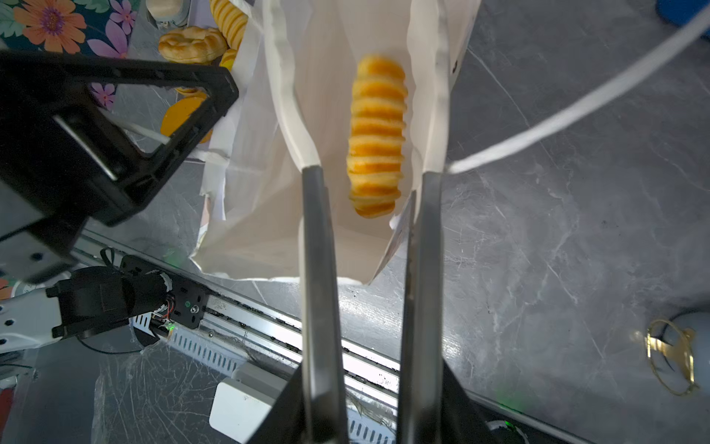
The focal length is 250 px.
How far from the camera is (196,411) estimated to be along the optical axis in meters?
0.433

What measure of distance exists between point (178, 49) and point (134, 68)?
40.1 cm

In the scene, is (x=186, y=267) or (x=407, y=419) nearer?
(x=407, y=419)

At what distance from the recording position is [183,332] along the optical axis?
0.450m

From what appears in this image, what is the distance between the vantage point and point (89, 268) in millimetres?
356

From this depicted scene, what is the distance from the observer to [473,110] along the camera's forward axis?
0.379 meters

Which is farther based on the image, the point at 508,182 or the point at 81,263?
the point at 81,263

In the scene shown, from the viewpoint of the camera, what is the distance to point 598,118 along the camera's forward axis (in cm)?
34.6

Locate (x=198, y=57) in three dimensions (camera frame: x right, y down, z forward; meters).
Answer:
(-0.285, -0.240, 0.407)

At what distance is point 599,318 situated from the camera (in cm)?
33.2

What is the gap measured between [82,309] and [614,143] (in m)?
0.737

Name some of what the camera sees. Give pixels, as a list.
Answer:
- ridged loaf (376,134)

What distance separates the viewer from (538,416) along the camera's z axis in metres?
0.340

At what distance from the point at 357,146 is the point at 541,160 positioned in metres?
0.340

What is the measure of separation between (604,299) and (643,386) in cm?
11.0

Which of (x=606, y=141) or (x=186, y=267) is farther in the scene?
(x=186, y=267)

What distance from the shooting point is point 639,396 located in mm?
319

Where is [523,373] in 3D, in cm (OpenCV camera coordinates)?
(21.1, 20.8, 34.6)
